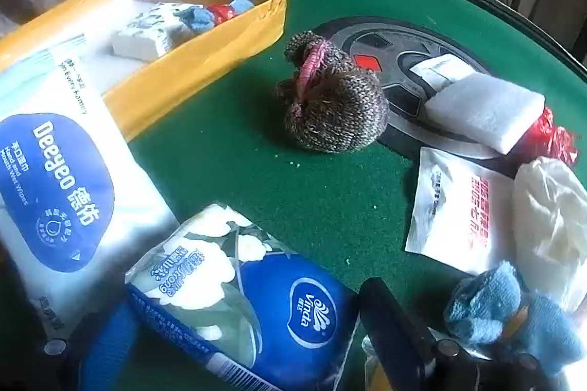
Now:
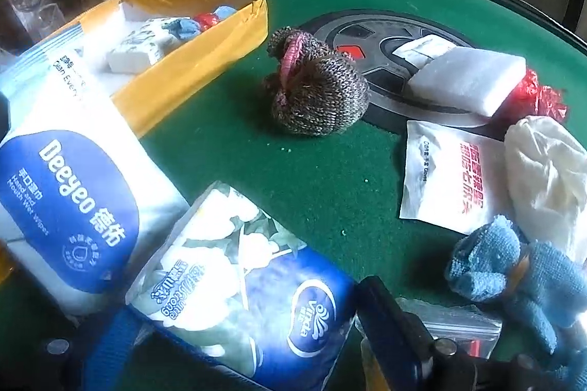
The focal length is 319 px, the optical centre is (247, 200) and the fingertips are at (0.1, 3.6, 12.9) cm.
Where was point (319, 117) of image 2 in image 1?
[335, 135]
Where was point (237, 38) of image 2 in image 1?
[252, 34]
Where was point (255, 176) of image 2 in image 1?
[260, 190]
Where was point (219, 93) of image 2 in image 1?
[228, 91]
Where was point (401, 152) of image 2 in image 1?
[412, 179]
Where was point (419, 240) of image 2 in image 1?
[423, 275]
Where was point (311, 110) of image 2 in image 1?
[327, 127]
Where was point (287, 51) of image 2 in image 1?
[307, 59]
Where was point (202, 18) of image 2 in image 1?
[217, 9]
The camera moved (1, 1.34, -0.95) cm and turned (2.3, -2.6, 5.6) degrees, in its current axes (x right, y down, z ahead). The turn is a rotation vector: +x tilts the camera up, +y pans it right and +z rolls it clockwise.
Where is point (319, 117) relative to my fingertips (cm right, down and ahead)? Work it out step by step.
Match in image 1: (335, 135)
Lens distortion: small
Without the rotation = (335, 135) rotated by (-2.3, 2.6, -5.6) degrees = (344, 138)
Parallax in x = 344 - 319 = 25 px
Pixels from centre = 344 - 247 = 97 px
Depth = (focal length × move right - pixels from centre × move ahead) / parallax = (319 × 1 - 97 × (-0.95)) / 25 = (319 - (-92.15)) / 25 = 411.15 / 25 = 16.4 cm
Right of the camera ≈ 3.8 cm
Down from the camera ≈ -4.5 cm
From the fingertips = (right, down, depth) - fingertips = (3.8, -4.5, 16.4) - (0.1, 3.6, 12.9) = (3.7, -8.1, 3.5) cm
If I closed now, would that point be between the fingertips? no
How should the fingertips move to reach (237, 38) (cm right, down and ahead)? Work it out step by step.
Match in image 1: (252, 34)
Lens distortion: significant, but it mostly cancels in the depth
Without the rotation = (252, 34) rotated by (-2.3, 2.6, -5.6) degrees = (251, 49)
Parallax in x = 251 - 237 = 14 px
Pixels from centre = 251 - 247 = 4 px
Depth = (focal length × move right - pixels from centre × move ahead) / parallax = (319 × 1 - 4 × (-0.95)) / 14 = (319 - (-3.8)) / 14 = 322.8 / 14 = 23.1 cm
Right of the camera ≈ -0.9 cm
Down from the camera ≈ -13.0 cm
From the fingertips = (right, down, depth) - fingertips = (-0.9, -13.0, 23.1) - (0.1, 3.6, 12.9) = (-1.0, -16.6, 10.2) cm
If I closed now, would that point be between the fingertips? no
